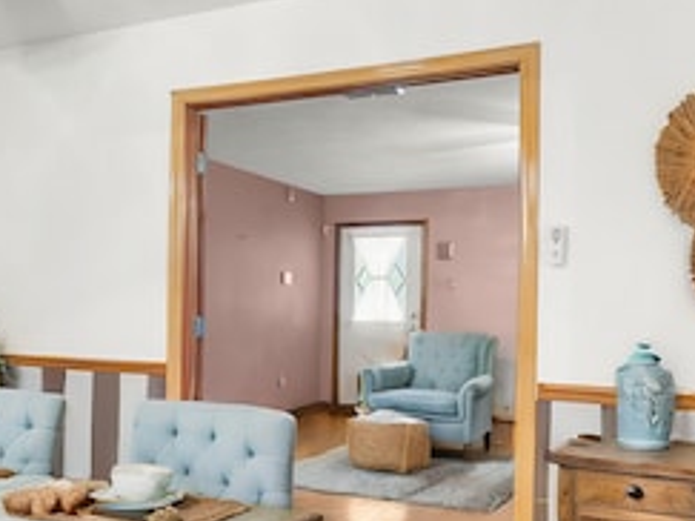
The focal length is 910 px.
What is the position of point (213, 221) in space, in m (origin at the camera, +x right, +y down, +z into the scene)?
(-1.14, -0.32, 7.56)

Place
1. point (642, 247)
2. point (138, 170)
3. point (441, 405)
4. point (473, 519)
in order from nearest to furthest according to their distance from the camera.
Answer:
point (642, 247), point (138, 170), point (473, 519), point (441, 405)

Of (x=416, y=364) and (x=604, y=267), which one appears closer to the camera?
(x=604, y=267)

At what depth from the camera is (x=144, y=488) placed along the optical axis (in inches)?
74.9

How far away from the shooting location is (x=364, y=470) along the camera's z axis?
6225mm

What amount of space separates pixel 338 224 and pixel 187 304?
233 inches

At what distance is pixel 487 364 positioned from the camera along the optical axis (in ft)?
25.5

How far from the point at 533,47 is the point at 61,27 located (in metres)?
2.00

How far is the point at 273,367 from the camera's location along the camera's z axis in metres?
8.65

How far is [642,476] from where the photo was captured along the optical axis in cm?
289

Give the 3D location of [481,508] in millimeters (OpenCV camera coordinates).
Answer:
(715, 1391, 5301)

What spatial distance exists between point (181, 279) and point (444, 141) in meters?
3.39

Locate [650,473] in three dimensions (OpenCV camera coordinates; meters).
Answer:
(0.85, 0.63, 2.87)

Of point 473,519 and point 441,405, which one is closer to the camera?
point 473,519

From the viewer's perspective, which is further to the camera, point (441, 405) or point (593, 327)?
point (441, 405)

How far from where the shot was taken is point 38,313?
4.14 meters

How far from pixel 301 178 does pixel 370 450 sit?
127 inches

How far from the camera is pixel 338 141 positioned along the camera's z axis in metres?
6.74

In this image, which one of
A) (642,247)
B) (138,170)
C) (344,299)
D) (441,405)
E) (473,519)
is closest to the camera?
(642,247)

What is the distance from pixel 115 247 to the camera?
403 cm

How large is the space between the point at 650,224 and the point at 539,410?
2.40ft

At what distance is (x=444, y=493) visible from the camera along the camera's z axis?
5.63m

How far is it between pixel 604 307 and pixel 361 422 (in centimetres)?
313
